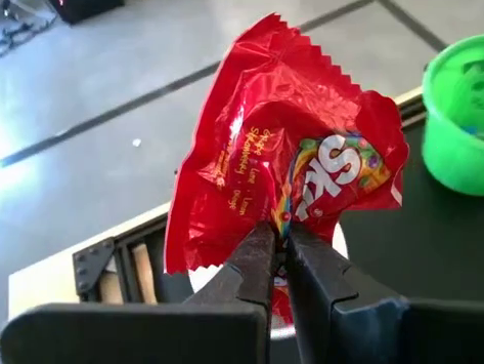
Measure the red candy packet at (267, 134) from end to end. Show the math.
True size ≈ 7.4 cm
Endpoints: (190, 151), (395, 106)
Size in pixels = √((395 − 190)² + (151 − 106)²) = 210 px
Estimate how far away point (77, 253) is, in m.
0.453
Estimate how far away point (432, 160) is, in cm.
40.4
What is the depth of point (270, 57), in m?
0.116
